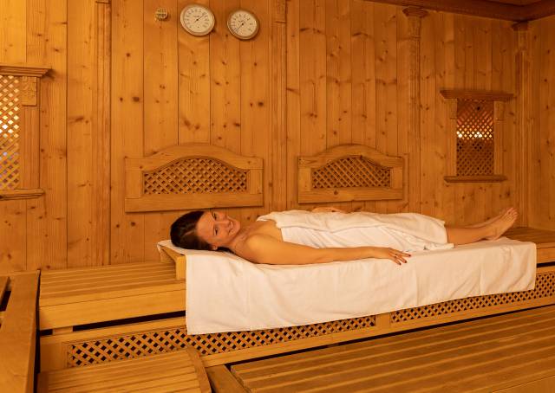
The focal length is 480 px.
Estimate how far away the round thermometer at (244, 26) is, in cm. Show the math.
Opposite edges: (226, 24), (259, 24)
True size ≈ 22.2 cm
Apparent size = 259 - 226 = 33 px
Distance = focal length * true size / apparent size = 480 * 22.2 / 33 = 322.9 cm
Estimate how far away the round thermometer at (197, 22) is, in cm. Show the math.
Opposite edges: (179, 20), (215, 20)
True size ≈ 23.6 cm
Apparent size = 215 - 179 = 36 px
Distance = focal length * true size / apparent size = 480 * 23.6 / 36 = 314.7 cm
